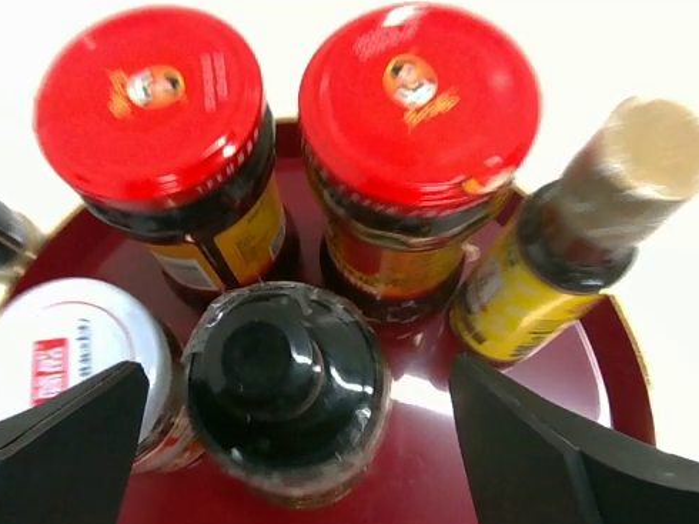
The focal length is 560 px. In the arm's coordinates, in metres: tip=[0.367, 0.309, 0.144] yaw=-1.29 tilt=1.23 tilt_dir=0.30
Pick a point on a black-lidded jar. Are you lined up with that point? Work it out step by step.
Black-lidded jar: at (288, 380)
Spot straight below the gripper: (296, 371)
Error right in the image ≈ 0.002 m
Error up in the image ≈ -0.009 m
Image right, in the arm's axes = (cos(yaw), sin(yaw)) = (cos(-1.29), sin(-1.29)) = (0.277, -0.961)
Image up, in the arm's axes = (-sin(yaw), cos(yaw)) = (0.961, 0.277)
Move = error right × image right + error up × image up = 0.002 × (0.277, -0.961) + (-0.009) × (0.961, 0.277) = (-0.008, -0.004) m
Target = tip + move = (0.367, 0.309) + (-0.008, -0.004) = (0.359, 0.305) m
Length of the move = √((-0.008)² + (-0.004)²) = 0.009 m
Lined up (within 0.02 m)? 0.009 < 0.02, so yes
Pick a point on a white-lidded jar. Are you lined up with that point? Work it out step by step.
White-lidded jar: at (70, 329)
Spot straight below the gripper: (296, 371)
Error right in the image ≈ -0.075 m
Error up in the image ≈ 0.019 m
Image right, in the arm's axes = (cos(yaw), sin(yaw)) = (cos(-1.29), sin(-1.29)) = (0.277, -0.961)
Image up, in the arm's axes = (-sin(yaw), cos(yaw)) = (0.961, 0.277)
Move = error right × image right + error up × image up = -0.075 × (0.277, -0.961) + 0.019 × (0.961, 0.277) = (-0.003, 0.077) m
Target = tip + move = (0.367, 0.309) + (-0.003, 0.077) = (0.364, 0.386) m
Length of the move = √((-0.003)² + 0.077²) = 0.077 m
Lined up (within 0.02 m)? 0.077 ≥ 0.02, so no
